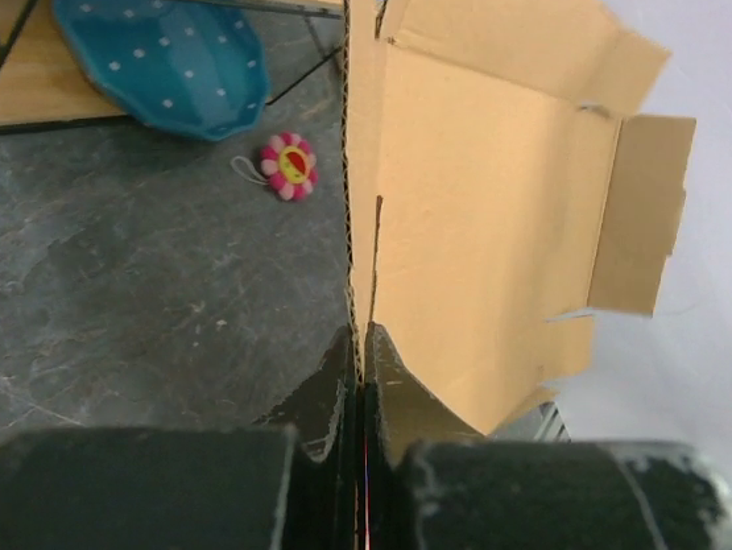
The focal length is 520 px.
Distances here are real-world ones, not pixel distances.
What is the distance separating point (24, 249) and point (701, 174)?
758 millimetres

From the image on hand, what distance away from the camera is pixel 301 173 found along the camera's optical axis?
546mm

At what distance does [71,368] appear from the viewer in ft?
1.12

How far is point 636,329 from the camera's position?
77.5 cm

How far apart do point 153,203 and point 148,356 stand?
0.412 ft

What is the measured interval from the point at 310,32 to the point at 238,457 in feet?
2.32

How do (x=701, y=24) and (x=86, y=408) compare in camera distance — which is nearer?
(x=86, y=408)

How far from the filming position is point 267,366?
46.3cm

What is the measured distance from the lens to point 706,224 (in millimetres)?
687

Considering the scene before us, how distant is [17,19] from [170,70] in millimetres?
191

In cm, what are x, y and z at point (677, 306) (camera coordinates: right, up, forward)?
(44.6, -4.5, 73.5)

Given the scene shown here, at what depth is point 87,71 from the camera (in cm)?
37.8

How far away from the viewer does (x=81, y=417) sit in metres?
0.34

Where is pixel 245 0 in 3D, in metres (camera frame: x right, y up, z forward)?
(-0.079, 0.179, 0.333)

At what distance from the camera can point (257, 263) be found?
19.20 inches

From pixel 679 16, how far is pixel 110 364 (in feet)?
2.46

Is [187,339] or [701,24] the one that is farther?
[701,24]

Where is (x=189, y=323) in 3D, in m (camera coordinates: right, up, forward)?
(-0.142, -0.039, 0.416)

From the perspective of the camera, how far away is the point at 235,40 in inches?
19.90

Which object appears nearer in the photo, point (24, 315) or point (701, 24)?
point (24, 315)

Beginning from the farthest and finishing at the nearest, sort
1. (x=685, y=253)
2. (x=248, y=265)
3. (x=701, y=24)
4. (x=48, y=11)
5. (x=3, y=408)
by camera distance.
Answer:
(x=685, y=253) > (x=701, y=24) > (x=248, y=265) > (x=48, y=11) > (x=3, y=408)

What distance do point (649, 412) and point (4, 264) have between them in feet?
2.79

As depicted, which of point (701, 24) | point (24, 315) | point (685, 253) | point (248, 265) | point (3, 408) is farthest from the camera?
point (685, 253)
